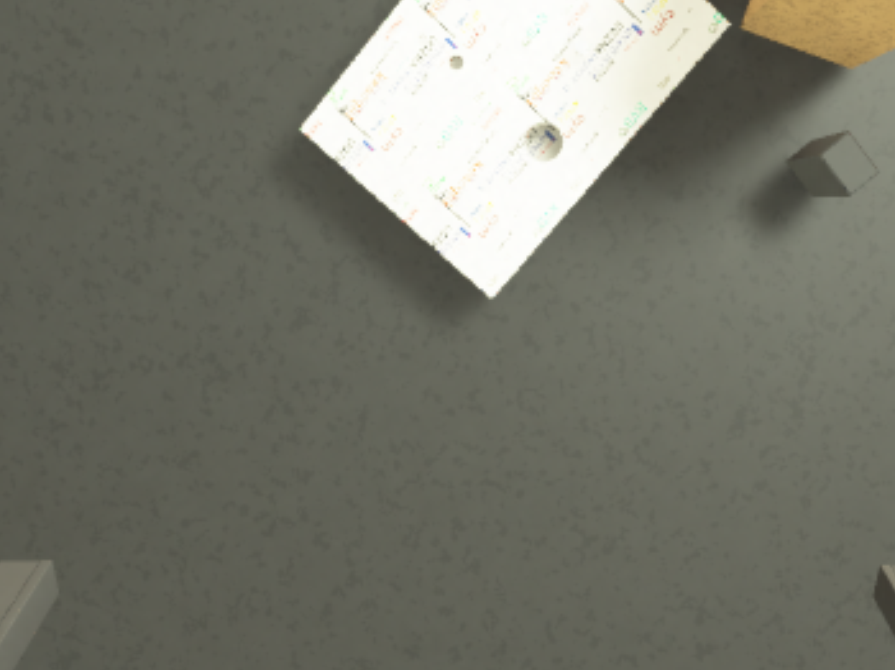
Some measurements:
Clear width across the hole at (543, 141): 1.7 cm
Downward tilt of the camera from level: 80°
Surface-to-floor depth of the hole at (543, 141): 2.1 cm
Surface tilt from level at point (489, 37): 0°
